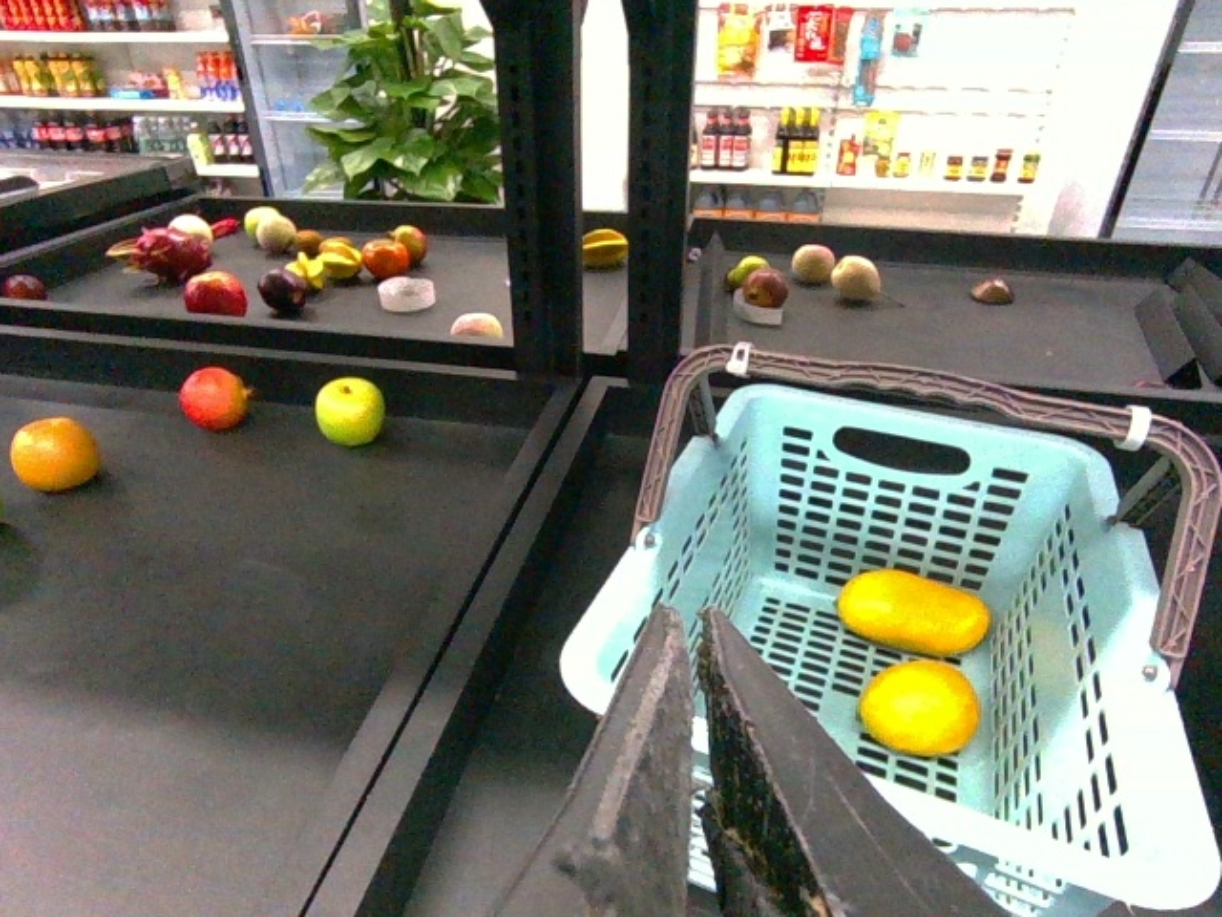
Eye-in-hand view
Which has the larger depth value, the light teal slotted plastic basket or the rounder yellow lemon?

light teal slotted plastic basket

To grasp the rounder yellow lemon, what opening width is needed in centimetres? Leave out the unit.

8.6

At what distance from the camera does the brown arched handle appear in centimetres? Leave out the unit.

40.8

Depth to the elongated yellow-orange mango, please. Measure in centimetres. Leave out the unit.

61.6

